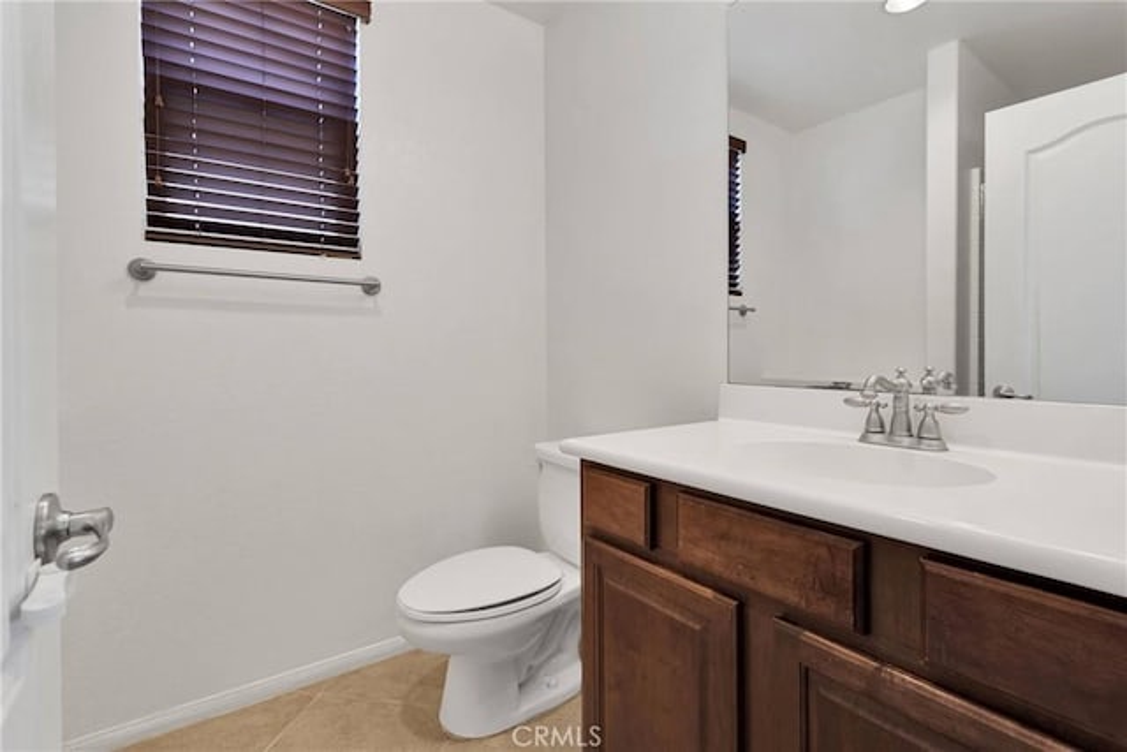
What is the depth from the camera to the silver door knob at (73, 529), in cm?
51.6
